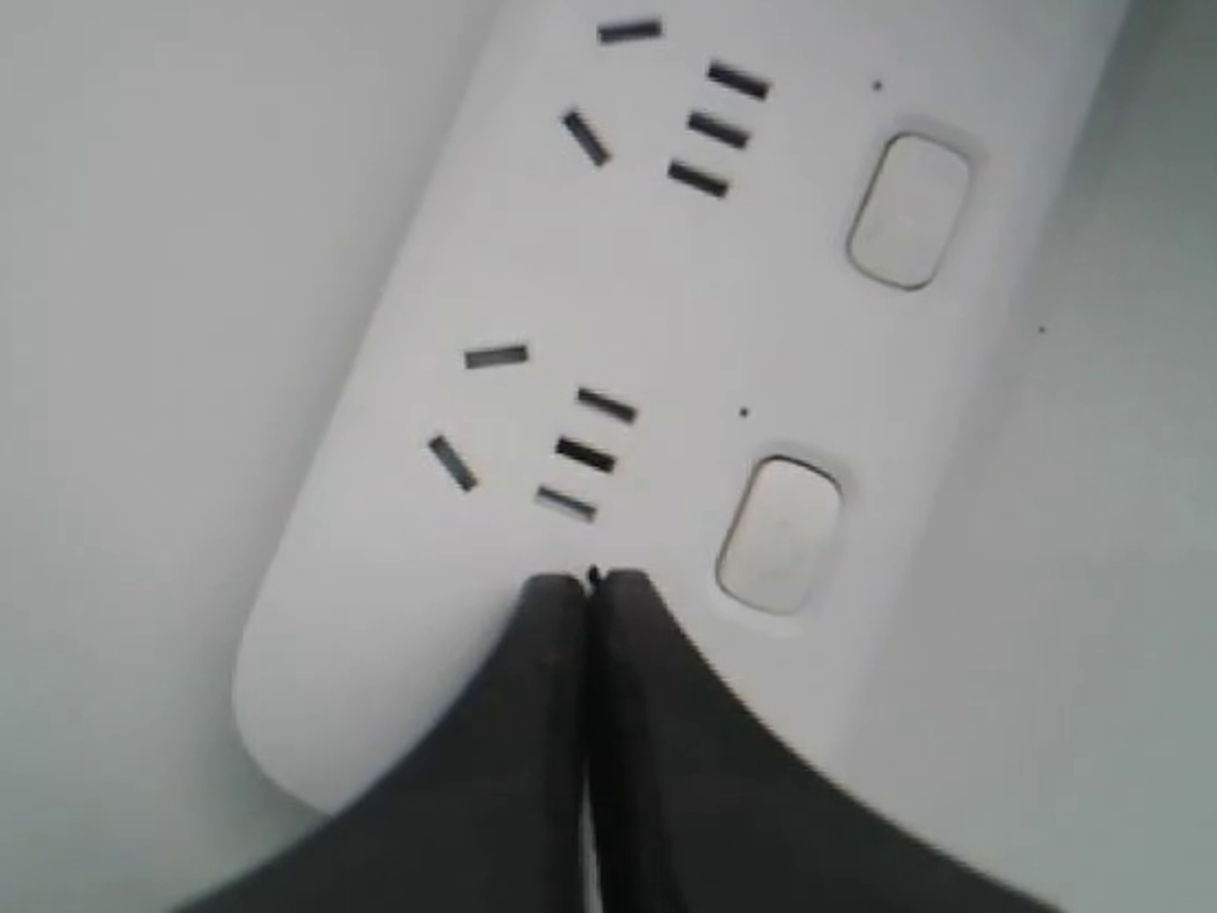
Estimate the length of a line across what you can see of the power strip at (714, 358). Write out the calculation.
Real size ~ 7.2 cm
Endpoints: (409, 240), (948, 450)
Size in the image = sqrt((948 - 409)**2 + (450 - 240)**2) = 578 px
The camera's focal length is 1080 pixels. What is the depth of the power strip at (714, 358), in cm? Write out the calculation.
Depth = focal length * real size / size in the image = 1080 * 7.2 / 578 = 13.5 cm
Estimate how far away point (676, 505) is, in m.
0.134
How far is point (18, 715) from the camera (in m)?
0.150
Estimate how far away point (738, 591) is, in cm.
13.4
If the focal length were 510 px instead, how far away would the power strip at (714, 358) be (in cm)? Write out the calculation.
Depth = focal length * real size / size in the image = 510 * 7.2 / 578 = 6.4 cm
